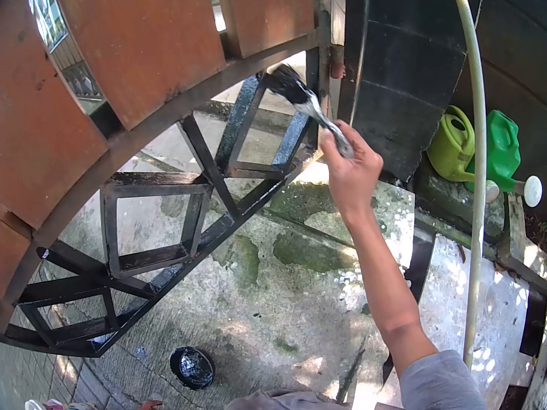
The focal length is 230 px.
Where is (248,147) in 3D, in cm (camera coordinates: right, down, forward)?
(-8.3, -18.9, 74.6)

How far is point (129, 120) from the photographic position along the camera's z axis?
20.1 cm

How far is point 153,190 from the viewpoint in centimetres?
28.8

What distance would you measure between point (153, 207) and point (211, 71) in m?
0.684

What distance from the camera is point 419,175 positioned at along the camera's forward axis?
0.683 meters

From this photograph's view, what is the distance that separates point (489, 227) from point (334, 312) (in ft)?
2.062

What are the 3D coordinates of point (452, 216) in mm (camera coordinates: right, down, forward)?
(639, 38, 650)

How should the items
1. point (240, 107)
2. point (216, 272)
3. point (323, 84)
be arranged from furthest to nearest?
point (216, 272)
point (323, 84)
point (240, 107)

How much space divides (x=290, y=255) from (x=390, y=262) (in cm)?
32.5

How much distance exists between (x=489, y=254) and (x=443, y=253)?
257 millimetres

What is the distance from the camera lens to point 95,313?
0.701 meters

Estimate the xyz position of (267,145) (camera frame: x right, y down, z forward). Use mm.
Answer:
(-21, -191, 729)

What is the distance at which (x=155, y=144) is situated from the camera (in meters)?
0.891

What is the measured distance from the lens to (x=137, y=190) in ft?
0.883

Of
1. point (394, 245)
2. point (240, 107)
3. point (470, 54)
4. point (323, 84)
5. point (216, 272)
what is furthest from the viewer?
point (216, 272)

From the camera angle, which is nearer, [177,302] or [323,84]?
[323,84]

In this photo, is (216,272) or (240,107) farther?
(216,272)

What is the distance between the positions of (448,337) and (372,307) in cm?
49.0

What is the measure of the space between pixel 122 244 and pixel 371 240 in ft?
2.957

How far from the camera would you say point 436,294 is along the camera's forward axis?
570 mm

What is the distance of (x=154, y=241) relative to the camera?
28.74 inches

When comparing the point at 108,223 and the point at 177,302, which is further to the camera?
the point at 177,302

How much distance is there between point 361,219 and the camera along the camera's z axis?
296 millimetres
